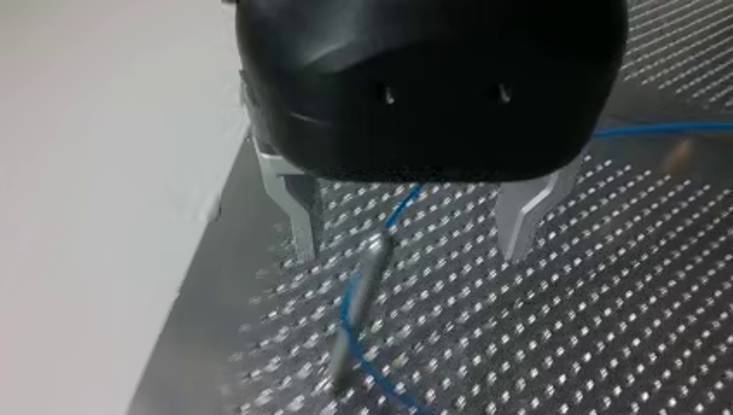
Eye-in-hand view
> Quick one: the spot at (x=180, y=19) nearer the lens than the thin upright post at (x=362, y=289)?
no
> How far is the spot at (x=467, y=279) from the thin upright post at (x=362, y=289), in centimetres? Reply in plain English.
From the spot at (x=467, y=279) to the thin upright post at (x=362, y=289) it is 18 centimetres.
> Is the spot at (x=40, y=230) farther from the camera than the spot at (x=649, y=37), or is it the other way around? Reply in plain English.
In this photo, of the spot at (x=40, y=230) and the spot at (x=649, y=37), the more distant one is the spot at (x=649, y=37).
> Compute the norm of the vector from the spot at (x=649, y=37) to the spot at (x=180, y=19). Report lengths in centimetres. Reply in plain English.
From the spot at (x=649, y=37) to the spot at (x=180, y=19) it is 53 centimetres.
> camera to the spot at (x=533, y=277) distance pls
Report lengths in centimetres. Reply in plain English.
The spot at (x=533, y=277) lies at roughly 40 centimetres from the camera.
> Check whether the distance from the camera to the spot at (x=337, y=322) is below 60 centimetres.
yes
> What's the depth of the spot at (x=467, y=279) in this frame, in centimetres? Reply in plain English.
Relative to the camera, the spot at (x=467, y=279) sits at a depth of 39 centimetres.
